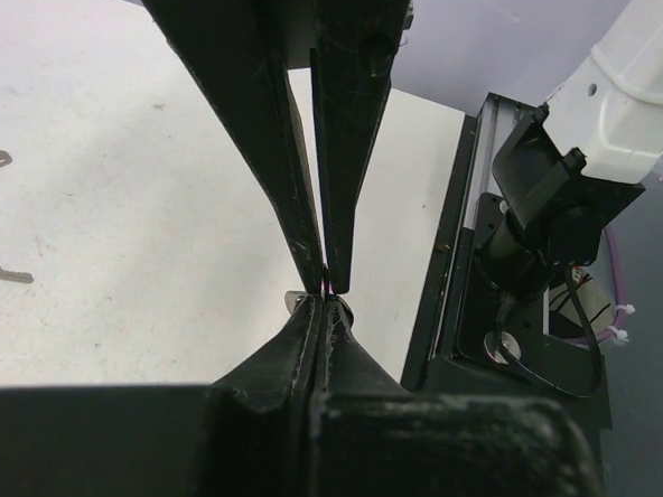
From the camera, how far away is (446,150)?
50.2 centimetres

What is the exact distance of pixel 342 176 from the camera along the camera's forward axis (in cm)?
11.5

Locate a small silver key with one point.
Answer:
(291,303)

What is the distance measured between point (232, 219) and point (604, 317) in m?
0.34

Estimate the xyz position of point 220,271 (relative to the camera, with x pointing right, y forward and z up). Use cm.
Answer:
(-8.9, 35.3, -1.8)

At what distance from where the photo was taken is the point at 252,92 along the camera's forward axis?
0.10 metres

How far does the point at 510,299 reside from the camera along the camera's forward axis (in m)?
0.36

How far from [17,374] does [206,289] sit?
0.13 m

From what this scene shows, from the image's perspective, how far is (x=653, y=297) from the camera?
0.41m

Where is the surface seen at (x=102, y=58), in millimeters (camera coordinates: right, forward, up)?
(-262, 509, 217)

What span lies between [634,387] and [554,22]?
0.41m

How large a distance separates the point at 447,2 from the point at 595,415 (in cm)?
47.0

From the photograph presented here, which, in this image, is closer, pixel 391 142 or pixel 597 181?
pixel 597 181

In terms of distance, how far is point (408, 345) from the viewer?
337 millimetres

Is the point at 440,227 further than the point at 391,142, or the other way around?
the point at 391,142

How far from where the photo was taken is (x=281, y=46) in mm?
99

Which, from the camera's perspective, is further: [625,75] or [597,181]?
[597,181]

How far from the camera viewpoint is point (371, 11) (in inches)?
3.44
